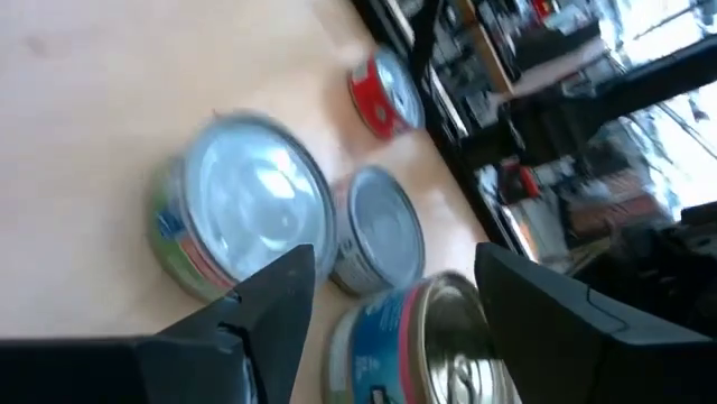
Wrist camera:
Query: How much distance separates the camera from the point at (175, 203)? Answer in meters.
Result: 0.132 m.
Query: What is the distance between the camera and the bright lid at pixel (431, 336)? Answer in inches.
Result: 5.9 in.
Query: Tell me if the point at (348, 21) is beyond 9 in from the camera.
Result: Yes.
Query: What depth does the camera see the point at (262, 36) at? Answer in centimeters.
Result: 25.3 cm.
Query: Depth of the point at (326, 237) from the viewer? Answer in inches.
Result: 7.3 in.
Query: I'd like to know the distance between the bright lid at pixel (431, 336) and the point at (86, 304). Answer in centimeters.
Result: 12.7 cm.
